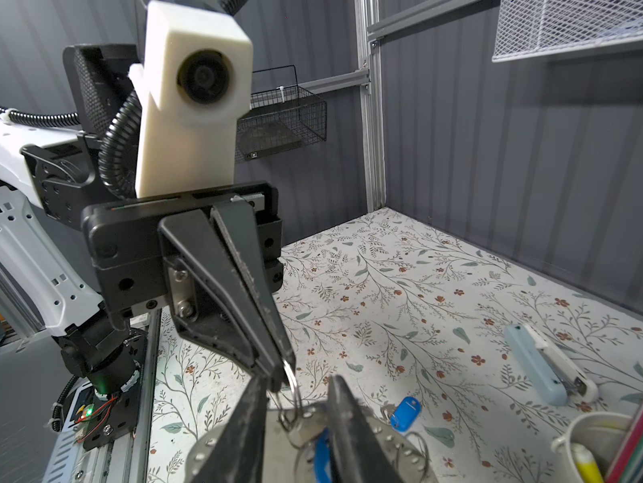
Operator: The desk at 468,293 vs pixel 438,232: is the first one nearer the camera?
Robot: Yes
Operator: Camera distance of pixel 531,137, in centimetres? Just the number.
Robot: 52.1
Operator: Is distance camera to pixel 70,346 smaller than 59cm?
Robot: Yes
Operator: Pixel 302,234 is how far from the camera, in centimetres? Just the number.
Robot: 88.3
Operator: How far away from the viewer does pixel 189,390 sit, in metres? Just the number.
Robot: 0.429
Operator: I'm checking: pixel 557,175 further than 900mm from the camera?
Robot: No
